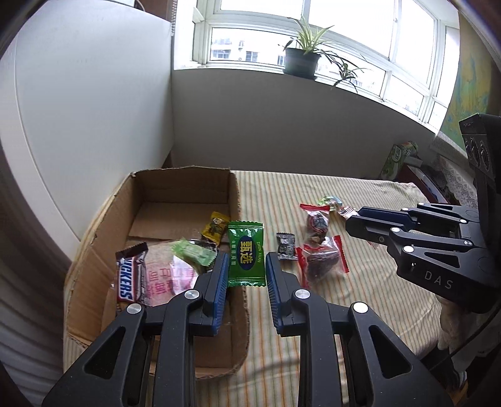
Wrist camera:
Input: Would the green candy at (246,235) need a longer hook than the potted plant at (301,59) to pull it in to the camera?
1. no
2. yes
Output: 1
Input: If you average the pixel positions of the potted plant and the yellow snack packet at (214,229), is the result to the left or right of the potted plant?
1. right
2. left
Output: 2
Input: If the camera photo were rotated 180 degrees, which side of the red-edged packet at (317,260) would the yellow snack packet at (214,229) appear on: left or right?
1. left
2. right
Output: 2
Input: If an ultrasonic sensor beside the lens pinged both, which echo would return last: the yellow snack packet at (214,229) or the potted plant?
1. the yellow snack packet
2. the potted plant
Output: 2
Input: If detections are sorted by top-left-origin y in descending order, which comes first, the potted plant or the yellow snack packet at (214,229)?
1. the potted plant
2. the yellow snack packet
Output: 2
